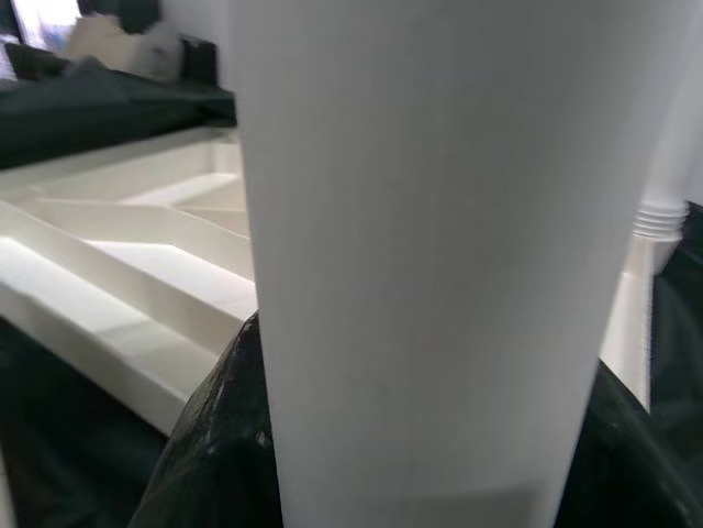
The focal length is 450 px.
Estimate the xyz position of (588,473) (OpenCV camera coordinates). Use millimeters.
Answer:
(32, 29, 60)

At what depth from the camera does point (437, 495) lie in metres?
0.06

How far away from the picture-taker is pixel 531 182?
0.149ft

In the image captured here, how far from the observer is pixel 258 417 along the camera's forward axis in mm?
59

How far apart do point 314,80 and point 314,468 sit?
4.8 cm

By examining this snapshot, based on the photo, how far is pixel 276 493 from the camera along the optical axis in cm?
6.1

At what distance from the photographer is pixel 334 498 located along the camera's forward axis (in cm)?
5.8

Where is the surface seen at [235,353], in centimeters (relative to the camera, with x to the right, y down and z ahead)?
(-1.8, 1.5, 6.9)

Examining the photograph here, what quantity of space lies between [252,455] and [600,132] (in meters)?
0.06

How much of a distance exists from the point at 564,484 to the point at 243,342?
51mm

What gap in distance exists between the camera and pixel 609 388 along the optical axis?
0.06 m

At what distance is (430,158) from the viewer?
4.5 cm

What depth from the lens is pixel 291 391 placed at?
0.185ft

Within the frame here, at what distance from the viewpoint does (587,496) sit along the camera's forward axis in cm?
6.0

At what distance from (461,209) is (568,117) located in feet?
0.04

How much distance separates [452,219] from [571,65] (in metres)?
0.02

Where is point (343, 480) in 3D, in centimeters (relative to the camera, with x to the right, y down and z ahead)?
(-0.1, 2.8, 5.7)
